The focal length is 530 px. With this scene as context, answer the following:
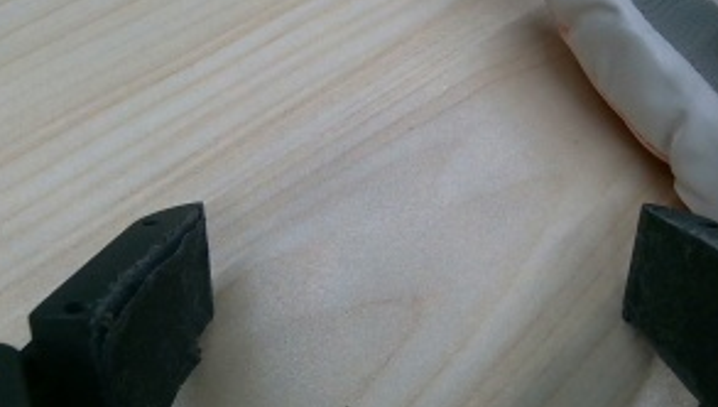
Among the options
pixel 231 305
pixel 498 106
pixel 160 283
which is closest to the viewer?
pixel 160 283

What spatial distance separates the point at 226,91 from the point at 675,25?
0.315 feet

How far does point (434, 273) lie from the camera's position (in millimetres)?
107

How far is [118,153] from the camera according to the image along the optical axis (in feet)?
0.403

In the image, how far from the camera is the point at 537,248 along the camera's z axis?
10.9cm

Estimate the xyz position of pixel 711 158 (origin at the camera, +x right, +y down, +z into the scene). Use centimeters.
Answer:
(6.1, -0.8, 8.9)

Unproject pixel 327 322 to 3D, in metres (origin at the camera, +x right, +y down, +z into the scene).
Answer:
(-0.006, 0.023, 0.103)

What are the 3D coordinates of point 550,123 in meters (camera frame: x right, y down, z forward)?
(0.045, -0.019, 0.124)

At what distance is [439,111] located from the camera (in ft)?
0.414

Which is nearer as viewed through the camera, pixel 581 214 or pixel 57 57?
pixel 581 214

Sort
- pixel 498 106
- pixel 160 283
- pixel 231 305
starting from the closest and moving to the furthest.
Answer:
pixel 160 283 < pixel 231 305 < pixel 498 106

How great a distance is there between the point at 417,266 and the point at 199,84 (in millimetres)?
70

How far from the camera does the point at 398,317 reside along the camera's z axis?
0.339 feet

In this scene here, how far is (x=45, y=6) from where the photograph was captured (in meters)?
0.145

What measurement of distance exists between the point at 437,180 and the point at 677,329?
0.055m

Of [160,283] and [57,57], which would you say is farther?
[57,57]

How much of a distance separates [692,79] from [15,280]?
5.25 inches

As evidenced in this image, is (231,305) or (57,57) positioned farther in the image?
(57,57)

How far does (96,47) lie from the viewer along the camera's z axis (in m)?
0.138

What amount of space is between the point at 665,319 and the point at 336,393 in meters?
0.056

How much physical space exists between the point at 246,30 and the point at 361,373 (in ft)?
0.302

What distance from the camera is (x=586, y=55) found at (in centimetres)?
10.3

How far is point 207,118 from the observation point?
12.7cm
